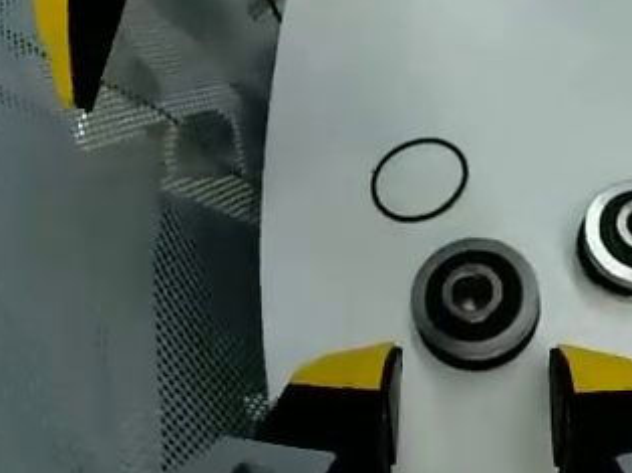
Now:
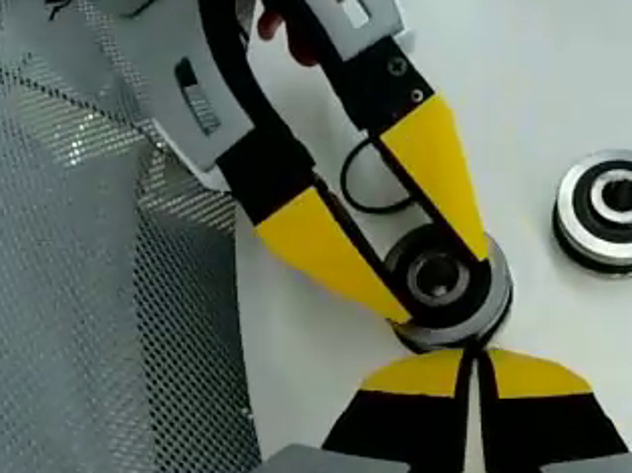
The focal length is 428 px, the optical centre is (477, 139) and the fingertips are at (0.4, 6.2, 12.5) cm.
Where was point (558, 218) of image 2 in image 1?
[584, 242]
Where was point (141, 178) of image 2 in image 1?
[166, 163]
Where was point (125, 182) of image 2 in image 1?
[149, 166]
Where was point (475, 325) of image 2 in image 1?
[505, 340]
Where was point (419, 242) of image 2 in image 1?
[456, 256]
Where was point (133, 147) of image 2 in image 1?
[158, 131]
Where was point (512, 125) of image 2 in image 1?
[541, 147]
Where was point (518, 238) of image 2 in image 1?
[544, 260]
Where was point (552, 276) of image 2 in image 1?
[576, 297]
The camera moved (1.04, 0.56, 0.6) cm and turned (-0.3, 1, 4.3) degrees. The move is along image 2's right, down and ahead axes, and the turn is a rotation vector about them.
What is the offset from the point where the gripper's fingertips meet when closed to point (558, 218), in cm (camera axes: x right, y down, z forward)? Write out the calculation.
In image 1: (584, 242)
Lens distortion: too large to triangulate
Estimated depth ≈ 13.4 cm
Right of the camera = (x - centre x) · depth / focal length = (558 - 477) · 13.4 / 428 = 2.5 cm
Down from the camera = (y - centre y) · depth / focal length = (218 - 139) · 13.4 / 428 = 2.5 cm
Offset = (right, down, depth) - fingertips = (2.5, 2.5, 13.4) - (0.4, 6.2, 12.5) = (2.1, -3.7, 0.9) cm
If I closed now, would that point be between the fingertips? no
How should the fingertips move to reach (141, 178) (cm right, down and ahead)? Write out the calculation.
In image 1: (166, 163)
Lens distortion: too large to triangulate
Estimated depth ≈ 17.8 cm
Right of the camera ≈ -18.1 cm
Down from the camera ≈ 2.1 cm
Offset = (right, down, depth) - fingertips = (-18.1, 2.1, 17.8) - (0.4, 6.2, 12.5) = (-18.5, -4.1, 5.3) cm
If I closed now, would that point be between the fingertips? no
